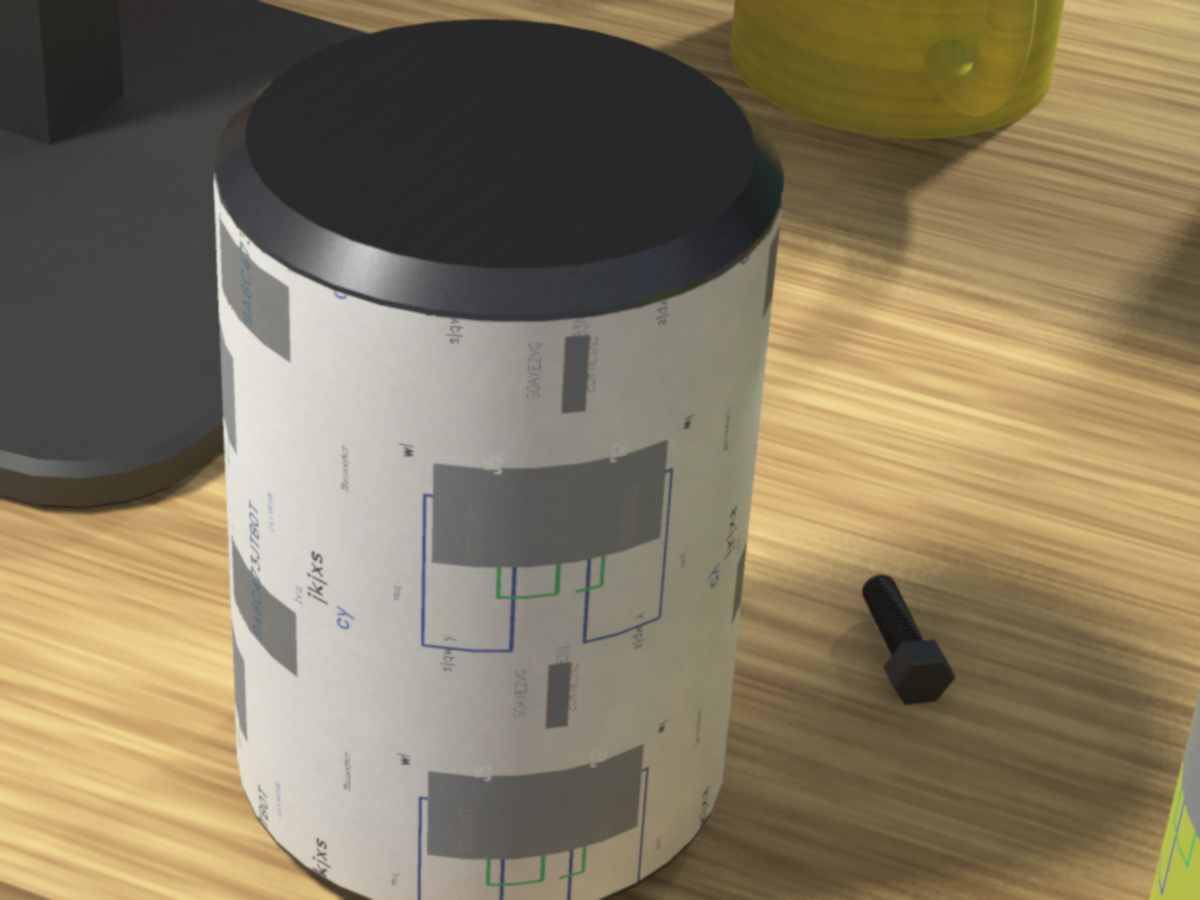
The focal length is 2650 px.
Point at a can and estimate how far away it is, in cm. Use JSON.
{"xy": [489, 452], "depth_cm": 32.7}
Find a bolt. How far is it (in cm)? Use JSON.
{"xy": [906, 645], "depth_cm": 42.1}
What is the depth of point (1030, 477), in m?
0.476
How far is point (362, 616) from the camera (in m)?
0.347
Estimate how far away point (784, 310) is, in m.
0.517
